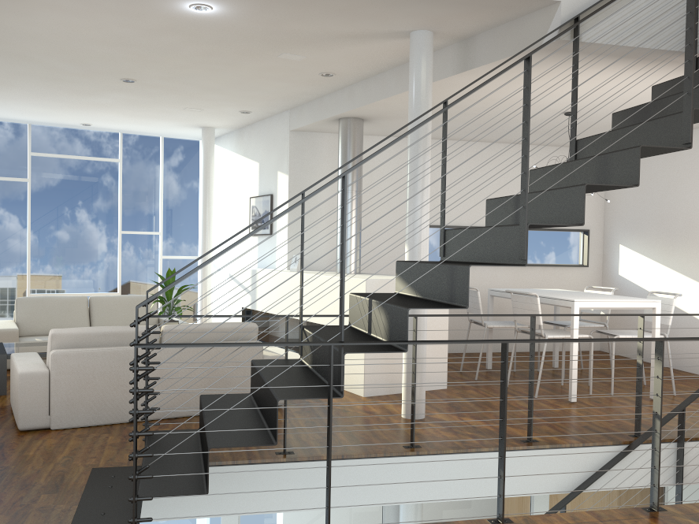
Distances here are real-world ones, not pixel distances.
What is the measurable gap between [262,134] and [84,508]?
5194mm

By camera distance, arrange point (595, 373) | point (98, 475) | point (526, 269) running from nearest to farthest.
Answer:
point (98, 475)
point (595, 373)
point (526, 269)

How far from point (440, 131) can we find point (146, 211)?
391 cm

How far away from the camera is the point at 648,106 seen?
11.8ft

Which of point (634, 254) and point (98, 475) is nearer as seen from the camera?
point (98, 475)

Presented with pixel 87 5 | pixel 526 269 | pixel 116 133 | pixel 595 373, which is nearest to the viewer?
pixel 87 5

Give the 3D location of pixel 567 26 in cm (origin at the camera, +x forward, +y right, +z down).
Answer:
(379, 117, -127)

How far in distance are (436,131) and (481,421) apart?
128 inches

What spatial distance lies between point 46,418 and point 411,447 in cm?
205

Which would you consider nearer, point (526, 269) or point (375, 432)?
point (375, 432)

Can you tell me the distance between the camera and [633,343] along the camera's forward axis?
7.13 metres

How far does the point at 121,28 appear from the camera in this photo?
4372mm

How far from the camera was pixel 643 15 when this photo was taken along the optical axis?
390cm

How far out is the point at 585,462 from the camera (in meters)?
3.88

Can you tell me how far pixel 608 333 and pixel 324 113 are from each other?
3015 mm

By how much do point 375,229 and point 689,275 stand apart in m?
2.94

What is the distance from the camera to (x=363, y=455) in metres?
3.57

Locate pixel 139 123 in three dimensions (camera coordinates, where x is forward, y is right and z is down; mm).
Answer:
(7696, -2311, -1528)

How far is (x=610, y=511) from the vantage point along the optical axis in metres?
2.84

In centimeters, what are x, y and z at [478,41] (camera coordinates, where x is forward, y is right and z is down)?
(437, 80, -137)

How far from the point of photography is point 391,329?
2843 millimetres

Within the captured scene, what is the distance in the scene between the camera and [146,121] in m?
7.59

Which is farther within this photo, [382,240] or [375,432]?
[382,240]
